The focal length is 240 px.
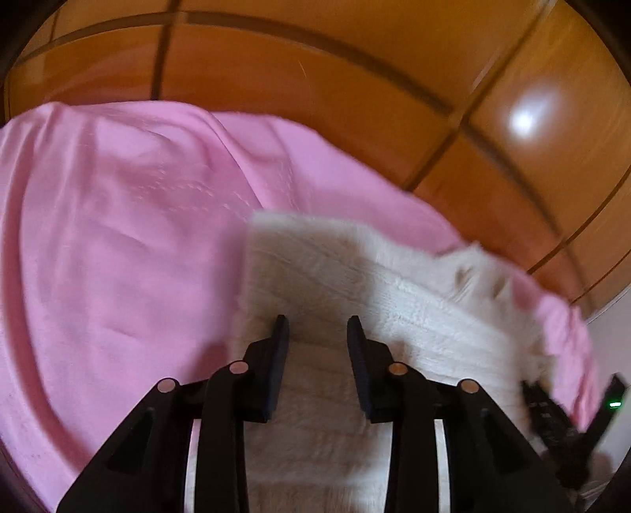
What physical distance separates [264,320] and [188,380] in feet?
0.171

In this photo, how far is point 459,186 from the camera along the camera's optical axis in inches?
11.53

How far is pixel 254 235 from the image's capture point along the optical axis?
133 mm

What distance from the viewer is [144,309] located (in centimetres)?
10.6

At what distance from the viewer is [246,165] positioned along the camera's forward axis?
0.621 ft

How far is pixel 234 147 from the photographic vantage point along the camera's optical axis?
0.641ft

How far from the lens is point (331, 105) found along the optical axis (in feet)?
0.802

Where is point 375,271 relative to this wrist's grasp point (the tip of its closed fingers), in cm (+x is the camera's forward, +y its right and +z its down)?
(1.7, 3.7, -2.9)

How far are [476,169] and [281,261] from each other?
1.018 ft

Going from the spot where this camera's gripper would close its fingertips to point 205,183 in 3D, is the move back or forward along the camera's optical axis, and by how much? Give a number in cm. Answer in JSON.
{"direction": "forward", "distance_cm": 3.9}

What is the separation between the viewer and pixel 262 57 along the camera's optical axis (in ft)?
0.661

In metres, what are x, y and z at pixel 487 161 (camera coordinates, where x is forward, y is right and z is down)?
(0.255, 0.242, -0.142)

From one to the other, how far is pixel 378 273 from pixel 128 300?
0.151 metres

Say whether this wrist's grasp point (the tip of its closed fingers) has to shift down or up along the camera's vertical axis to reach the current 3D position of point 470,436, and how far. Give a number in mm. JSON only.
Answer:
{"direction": "down", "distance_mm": 18}

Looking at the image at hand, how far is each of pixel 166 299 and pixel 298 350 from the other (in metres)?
0.079

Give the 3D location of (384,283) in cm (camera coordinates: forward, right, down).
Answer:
(14.7, 4.3, 1.3)

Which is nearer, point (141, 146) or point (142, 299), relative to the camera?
point (142, 299)

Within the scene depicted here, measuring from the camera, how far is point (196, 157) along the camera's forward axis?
181mm

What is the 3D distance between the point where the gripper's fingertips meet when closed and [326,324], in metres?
0.006

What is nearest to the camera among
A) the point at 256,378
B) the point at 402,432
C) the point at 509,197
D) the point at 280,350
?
the point at 402,432

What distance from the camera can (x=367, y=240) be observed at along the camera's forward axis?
0.564ft

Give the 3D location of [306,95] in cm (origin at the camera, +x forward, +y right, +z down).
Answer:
(23.6, -1.2, -19.8)

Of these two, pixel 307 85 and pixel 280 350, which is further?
pixel 307 85

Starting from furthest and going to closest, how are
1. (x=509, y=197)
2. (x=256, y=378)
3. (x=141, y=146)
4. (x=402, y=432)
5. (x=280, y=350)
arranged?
(x=509, y=197)
(x=141, y=146)
(x=280, y=350)
(x=256, y=378)
(x=402, y=432)

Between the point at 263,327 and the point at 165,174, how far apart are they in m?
0.147

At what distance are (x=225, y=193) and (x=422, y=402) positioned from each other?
0.180m

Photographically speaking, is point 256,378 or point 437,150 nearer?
point 256,378
